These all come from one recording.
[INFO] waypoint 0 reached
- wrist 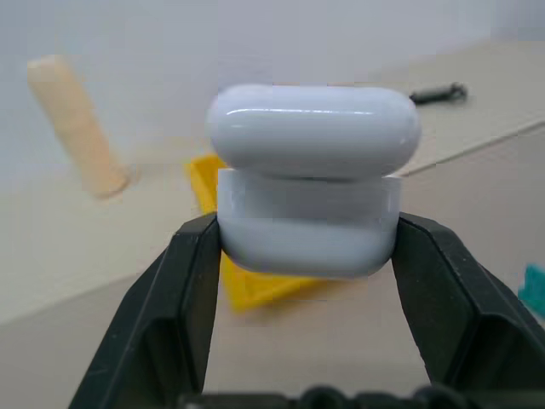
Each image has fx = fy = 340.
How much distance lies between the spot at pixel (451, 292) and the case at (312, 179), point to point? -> 3.9 centimetres
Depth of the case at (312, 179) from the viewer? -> 8.3 centimetres
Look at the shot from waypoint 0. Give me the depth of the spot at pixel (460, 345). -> 6.3 centimetres
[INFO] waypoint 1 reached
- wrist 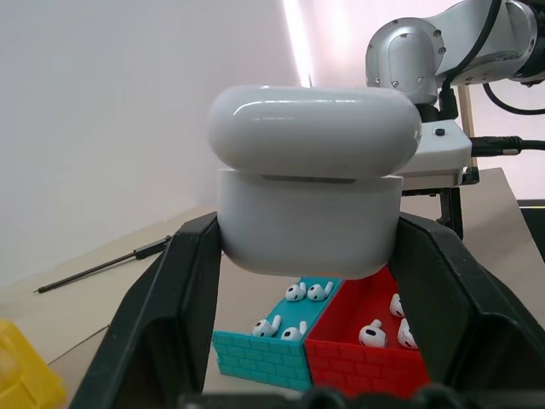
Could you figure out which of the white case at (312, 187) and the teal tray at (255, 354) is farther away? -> the teal tray
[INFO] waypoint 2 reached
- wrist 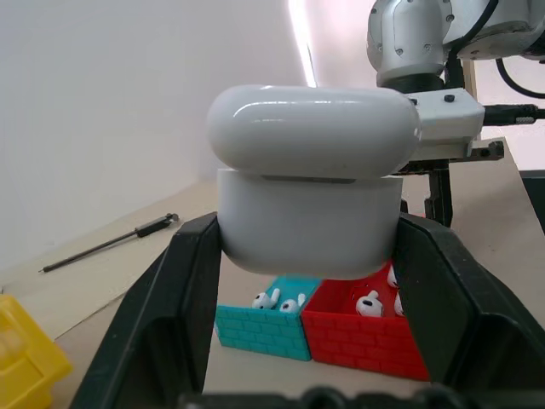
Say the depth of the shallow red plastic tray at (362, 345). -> 17.9 centimetres
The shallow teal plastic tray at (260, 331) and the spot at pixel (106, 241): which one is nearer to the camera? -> the shallow teal plastic tray at (260, 331)
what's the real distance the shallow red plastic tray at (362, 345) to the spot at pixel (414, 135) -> 14.0 centimetres
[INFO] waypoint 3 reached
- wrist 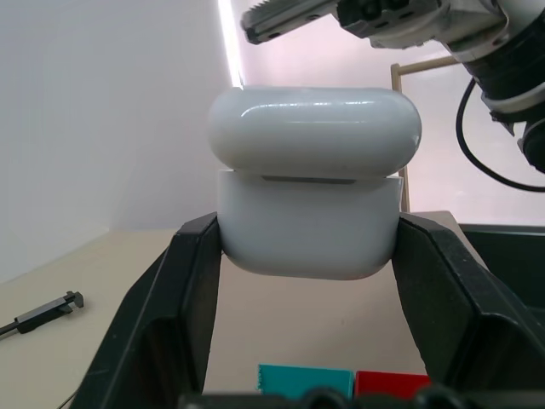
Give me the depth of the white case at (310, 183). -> 8.5 centimetres
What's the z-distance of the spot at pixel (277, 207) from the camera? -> 8.7 centimetres
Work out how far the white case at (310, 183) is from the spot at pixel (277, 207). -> 1.1 centimetres
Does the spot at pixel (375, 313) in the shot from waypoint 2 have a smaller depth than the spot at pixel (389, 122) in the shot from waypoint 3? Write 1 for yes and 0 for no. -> 0
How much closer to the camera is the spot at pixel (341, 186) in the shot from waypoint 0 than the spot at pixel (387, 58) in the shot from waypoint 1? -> 18.2 centimetres
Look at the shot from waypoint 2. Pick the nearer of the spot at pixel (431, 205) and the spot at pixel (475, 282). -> the spot at pixel (475, 282)
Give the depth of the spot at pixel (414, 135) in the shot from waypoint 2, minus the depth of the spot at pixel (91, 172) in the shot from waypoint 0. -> -39.2 centimetres
